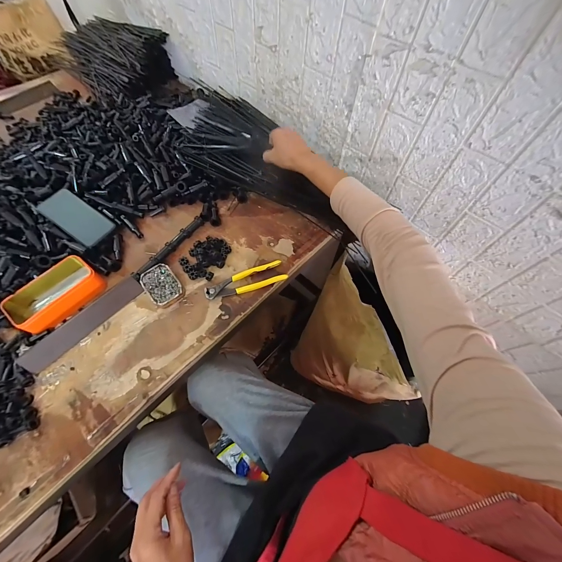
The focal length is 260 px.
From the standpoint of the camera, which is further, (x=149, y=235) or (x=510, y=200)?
(x=149, y=235)

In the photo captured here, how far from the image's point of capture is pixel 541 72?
0.332 metres

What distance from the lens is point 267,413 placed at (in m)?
0.490

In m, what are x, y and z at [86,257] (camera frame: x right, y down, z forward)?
(-0.394, -0.047, 0.518)

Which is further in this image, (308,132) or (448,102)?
(308,132)

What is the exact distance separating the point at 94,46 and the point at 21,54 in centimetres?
80.5

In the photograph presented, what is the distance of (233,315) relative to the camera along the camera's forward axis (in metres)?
0.498

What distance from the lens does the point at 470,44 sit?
361mm

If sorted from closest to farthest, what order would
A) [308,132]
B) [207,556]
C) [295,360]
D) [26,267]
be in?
[207,556]
[26,267]
[308,132]
[295,360]

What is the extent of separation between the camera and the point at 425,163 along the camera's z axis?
0.505 meters

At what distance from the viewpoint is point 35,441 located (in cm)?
39.1

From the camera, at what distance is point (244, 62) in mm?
652

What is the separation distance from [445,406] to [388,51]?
544 mm

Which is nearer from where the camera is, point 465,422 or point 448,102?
point 465,422

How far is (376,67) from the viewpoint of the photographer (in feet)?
1.510

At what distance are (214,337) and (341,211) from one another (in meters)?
0.320

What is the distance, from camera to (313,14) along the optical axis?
478 mm

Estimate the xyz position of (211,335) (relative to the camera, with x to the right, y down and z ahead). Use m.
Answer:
(-0.130, 0.101, 0.478)

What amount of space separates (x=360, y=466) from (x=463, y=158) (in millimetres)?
512

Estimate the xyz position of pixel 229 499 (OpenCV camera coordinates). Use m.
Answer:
(-0.091, 0.386, 0.452)

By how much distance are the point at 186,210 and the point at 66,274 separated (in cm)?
27.9

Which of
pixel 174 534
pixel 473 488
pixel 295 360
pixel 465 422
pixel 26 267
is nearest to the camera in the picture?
pixel 473 488

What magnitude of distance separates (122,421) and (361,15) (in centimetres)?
77.3
